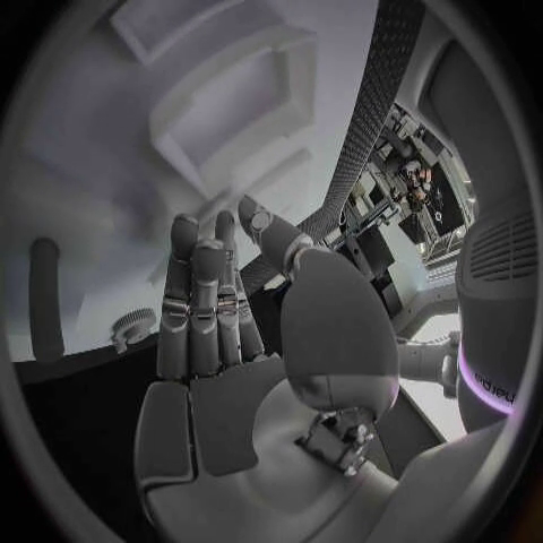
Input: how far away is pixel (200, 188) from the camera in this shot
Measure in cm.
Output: In camera coordinates, pixel (200, 188) has a depth of 8.7 centimetres.
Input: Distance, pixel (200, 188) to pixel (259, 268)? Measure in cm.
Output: The Euclidean distance from pixel (200, 188) to pixel (259, 268) measures 31.0 centimetres.
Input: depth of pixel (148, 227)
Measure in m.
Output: From the viewpoint of this photo, pixel (148, 227) is 0.081 metres away.
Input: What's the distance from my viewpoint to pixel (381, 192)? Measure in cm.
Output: The camera is separated from pixel (381, 192) by 104.4 centimetres.
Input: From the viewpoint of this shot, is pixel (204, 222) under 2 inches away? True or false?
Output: false
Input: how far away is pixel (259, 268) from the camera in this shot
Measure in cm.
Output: Relative to the camera, pixel (259, 268) sits at a depth of 39.4 centimetres.
